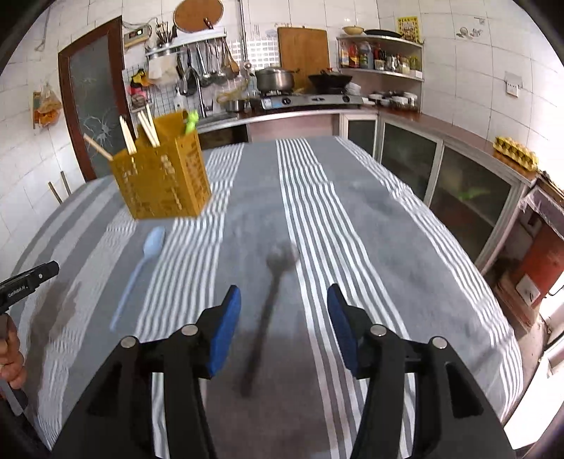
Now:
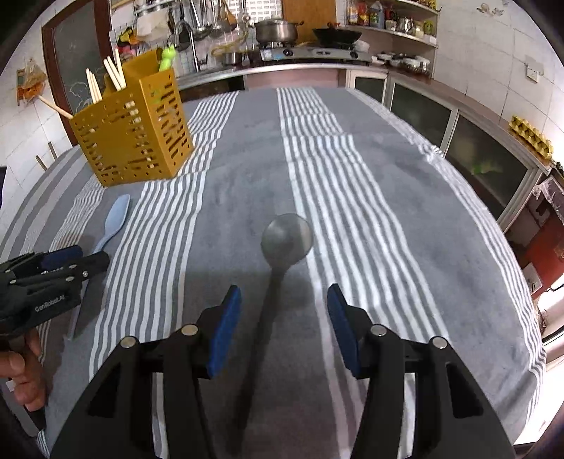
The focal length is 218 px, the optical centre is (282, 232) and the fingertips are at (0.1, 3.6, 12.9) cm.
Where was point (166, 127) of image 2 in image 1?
[193, 177]
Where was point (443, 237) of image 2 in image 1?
[399, 252]
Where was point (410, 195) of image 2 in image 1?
[376, 224]
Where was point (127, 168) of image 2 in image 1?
[160, 206]
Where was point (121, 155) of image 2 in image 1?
[155, 197]
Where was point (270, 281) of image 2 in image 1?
[271, 286]
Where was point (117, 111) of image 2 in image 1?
[154, 162]
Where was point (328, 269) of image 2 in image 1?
[311, 278]
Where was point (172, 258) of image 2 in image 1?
[203, 274]
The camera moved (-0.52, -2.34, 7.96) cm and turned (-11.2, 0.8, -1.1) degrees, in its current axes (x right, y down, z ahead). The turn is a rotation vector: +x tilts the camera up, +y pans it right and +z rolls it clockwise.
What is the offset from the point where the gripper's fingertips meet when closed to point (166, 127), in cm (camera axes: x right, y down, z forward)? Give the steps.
Match in image 1: (193, 177)
Lens distortion: too large to triangulate
Estimated depth ≈ 20.5 cm
Right of the camera ≈ -13.4 cm
Down from the camera ≈ -12.2 cm
Offset = (right, down, depth) - fingertips = (-13.4, -12.2, 20.5) - (0.1, 3.6, 12.9) = (-13.5, -15.8, 7.6) cm
Would closing now pinch that exact spot? no
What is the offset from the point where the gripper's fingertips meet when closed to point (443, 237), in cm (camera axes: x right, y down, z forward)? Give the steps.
Match in image 1: (399, 252)
Lens distortion: too large to triangulate
Estimated depth ≈ 14.8 cm
Right of the camera ≈ 13.7 cm
Down from the camera ≈ 0.4 cm
Offset = (right, down, depth) - fingertips = (13.7, 0.4, 14.8) - (0.1, 3.6, 12.9) = (13.6, -3.2, 1.9) cm
Would closing now pinch that exact spot? no
